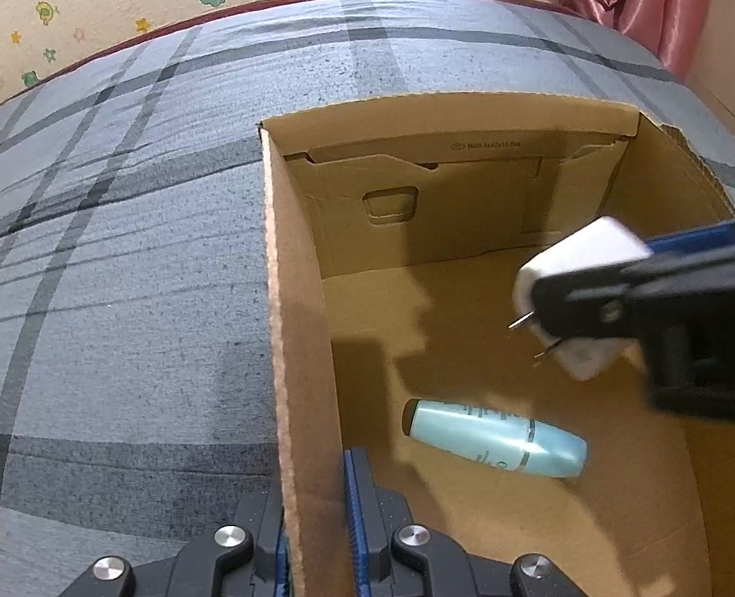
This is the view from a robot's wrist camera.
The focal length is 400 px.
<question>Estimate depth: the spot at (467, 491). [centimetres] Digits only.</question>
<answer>17.1</answer>
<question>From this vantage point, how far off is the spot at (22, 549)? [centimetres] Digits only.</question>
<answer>13.5</answer>
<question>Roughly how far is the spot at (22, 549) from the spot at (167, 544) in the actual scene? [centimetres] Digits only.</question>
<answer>11.5</answer>
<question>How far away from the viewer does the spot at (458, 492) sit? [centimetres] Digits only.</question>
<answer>17.1</answer>
